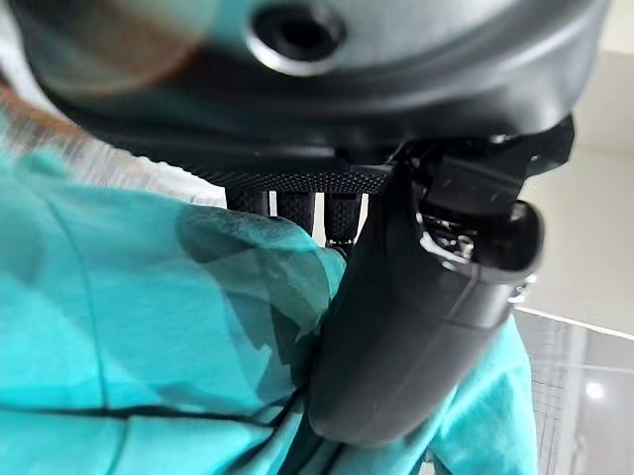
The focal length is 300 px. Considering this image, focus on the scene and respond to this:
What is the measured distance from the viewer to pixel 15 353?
6.6 centimetres

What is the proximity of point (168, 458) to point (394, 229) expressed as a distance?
0.245 ft

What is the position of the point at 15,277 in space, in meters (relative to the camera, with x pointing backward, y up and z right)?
(-0.072, -0.007, -0.076)

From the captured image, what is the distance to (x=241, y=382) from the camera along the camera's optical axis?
2.90 inches

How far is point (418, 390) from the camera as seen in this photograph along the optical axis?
7.9cm

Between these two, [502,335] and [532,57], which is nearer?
[532,57]

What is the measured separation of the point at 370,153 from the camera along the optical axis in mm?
65

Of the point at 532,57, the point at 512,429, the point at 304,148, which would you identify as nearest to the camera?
the point at 532,57

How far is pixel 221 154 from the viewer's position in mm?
66

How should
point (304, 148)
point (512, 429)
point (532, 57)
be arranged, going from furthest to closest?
point (512, 429), point (304, 148), point (532, 57)

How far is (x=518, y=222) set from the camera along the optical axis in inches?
2.68

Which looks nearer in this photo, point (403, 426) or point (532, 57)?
point (532, 57)

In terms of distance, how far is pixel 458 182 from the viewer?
0.064m

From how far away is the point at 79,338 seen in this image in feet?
0.245

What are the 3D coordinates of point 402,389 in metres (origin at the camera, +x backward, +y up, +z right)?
(-0.079, -0.037, 0.019)

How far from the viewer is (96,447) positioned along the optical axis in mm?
68

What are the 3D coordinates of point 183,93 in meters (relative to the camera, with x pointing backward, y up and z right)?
(-0.052, 0.027, -0.026)

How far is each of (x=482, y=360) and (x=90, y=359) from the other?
11.0 cm

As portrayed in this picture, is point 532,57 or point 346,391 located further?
point 346,391

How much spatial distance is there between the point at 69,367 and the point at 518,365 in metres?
0.130

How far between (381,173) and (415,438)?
8.0cm

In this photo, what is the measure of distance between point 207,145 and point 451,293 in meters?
0.060
